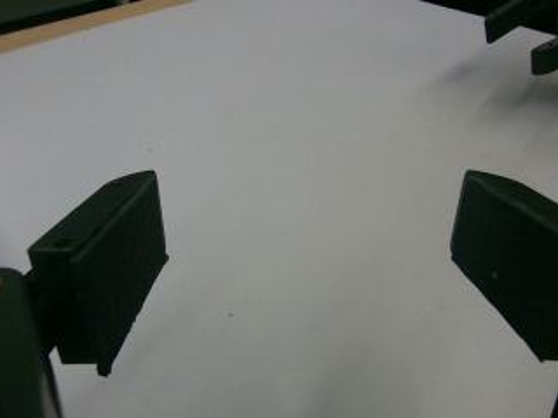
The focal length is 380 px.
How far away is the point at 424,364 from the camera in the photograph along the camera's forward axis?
0.18 metres

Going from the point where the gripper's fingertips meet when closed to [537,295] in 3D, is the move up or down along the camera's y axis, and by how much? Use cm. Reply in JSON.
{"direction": "down", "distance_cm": 2.2}

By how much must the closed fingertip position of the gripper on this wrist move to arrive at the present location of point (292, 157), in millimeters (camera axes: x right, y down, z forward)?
(4, -34, 178)

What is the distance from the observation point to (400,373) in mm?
175

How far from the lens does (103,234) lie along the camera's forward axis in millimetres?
75

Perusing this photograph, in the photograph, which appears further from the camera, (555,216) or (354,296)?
(354,296)

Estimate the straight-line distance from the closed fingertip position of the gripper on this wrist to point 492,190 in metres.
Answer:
0.05

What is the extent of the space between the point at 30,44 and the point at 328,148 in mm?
371

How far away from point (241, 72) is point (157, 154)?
145 mm

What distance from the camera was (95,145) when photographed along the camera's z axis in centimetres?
29.0

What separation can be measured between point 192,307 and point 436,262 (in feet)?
0.46

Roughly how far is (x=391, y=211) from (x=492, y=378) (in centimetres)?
11.1

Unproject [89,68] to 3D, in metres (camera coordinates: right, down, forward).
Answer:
(-0.187, -0.139, 0.374)

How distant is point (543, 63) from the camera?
28.3 cm

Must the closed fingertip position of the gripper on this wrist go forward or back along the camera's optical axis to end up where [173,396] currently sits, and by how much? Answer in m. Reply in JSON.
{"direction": "forward", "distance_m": 0.059}

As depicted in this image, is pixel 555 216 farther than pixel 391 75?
No

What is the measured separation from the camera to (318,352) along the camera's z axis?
18.2 cm

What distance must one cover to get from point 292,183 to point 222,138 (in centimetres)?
7.5

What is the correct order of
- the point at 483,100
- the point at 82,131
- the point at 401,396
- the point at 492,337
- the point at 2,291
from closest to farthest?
the point at 2,291 → the point at 401,396 → the point at 492,337 → the point at 82,131 → the point at 483,100

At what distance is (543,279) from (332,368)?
122 mm

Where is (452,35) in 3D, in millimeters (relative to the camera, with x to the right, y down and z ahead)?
(216, -216, 465)

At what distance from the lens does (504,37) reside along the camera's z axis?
0.47m

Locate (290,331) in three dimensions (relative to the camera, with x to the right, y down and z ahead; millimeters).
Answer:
(6, 61, 189)

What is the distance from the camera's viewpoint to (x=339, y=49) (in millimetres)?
423

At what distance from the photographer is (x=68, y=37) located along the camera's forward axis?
0.43 metres

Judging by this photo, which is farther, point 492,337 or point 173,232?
point 173,232

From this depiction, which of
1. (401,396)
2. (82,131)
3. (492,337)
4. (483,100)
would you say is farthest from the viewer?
(483,100)
